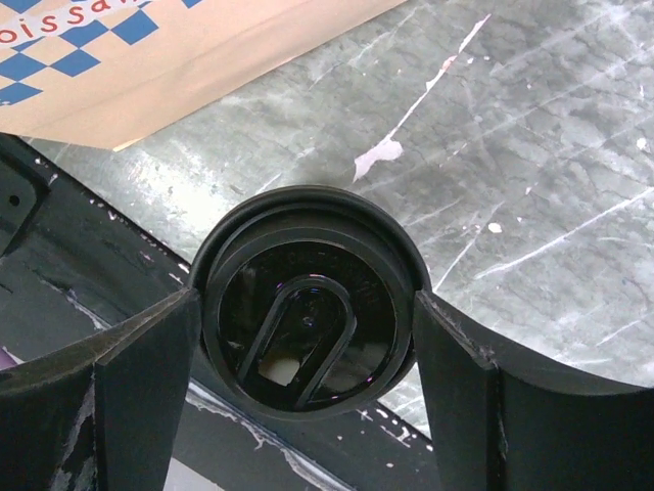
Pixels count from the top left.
point [57, 133] vs the takeout coffee at [308, 328] farther	point [57, 133]
range to point [416, 91]	24.8 cm
dist point [322, 77] to the takeout coffee at [308, 328]	15.5 cm
range point [57, 133] to point [96, 275]	10.8 cm
3D dist point [416, 91] to point [638, 320]	20.2 cm
